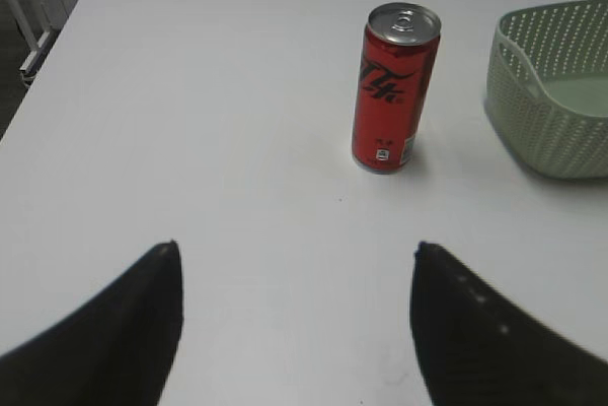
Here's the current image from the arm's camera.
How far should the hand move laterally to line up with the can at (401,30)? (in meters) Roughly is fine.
Right 0.08 m.

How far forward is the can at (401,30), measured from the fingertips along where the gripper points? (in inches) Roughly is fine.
10 in.

